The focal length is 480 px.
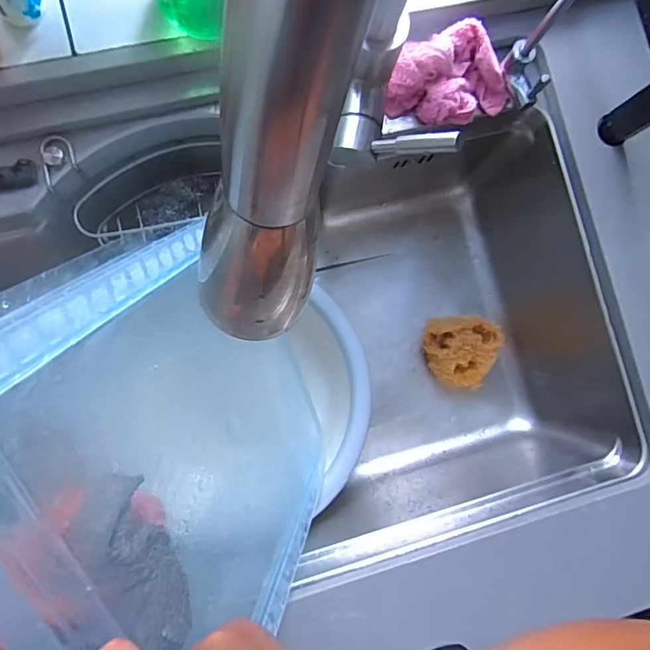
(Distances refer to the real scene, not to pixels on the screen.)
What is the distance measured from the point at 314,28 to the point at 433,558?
0.444m

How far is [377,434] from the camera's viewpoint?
26.05 inches

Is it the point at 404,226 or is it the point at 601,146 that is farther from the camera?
the point at 404,226

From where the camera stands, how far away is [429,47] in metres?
0.447

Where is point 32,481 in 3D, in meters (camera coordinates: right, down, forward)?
(-0.136, 0.073, 0.224)

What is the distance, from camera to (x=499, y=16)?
0.466 meters

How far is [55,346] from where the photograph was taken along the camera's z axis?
9.28 inches

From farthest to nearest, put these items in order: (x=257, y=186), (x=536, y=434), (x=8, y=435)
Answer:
(x=536, y=434) > (x=8, y=435) > (x=257, y=186)

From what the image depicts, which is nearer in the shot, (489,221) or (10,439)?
(10,439)

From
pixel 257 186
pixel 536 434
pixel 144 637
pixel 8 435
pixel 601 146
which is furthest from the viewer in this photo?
pixel 536 434

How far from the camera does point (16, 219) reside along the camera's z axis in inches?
17.97

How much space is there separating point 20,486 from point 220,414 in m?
0.233

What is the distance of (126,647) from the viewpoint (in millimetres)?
220

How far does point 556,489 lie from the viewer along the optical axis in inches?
19.07

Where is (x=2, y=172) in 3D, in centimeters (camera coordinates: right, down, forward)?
(-28.7, -13.6, 42.9)

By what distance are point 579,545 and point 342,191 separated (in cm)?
48.3

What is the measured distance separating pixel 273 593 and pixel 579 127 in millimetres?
535

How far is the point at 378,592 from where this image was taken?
1.393 ft

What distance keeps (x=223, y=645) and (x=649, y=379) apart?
45.5cm

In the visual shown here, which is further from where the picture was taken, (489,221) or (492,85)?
(489,221)

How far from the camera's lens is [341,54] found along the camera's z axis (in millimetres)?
102

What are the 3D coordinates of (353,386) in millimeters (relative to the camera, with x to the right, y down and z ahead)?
(32, 69, 544)

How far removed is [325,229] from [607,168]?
33.7cm
